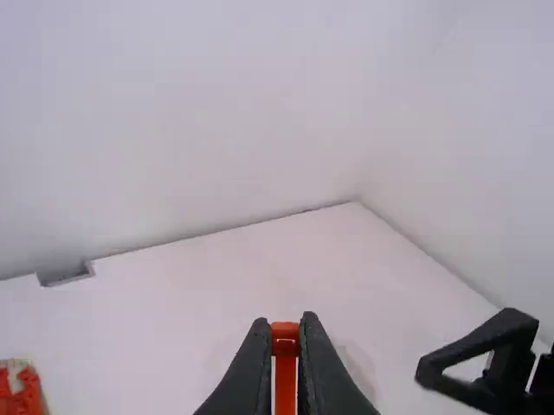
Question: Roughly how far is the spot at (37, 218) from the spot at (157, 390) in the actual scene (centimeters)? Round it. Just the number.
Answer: 27

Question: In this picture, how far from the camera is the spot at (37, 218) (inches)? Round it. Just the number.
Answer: 17

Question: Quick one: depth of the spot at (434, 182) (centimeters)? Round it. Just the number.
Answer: 89

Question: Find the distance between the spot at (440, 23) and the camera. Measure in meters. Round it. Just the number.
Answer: 0.81

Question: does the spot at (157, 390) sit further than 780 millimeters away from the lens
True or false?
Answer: false

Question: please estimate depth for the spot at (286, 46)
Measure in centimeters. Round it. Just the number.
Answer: 55

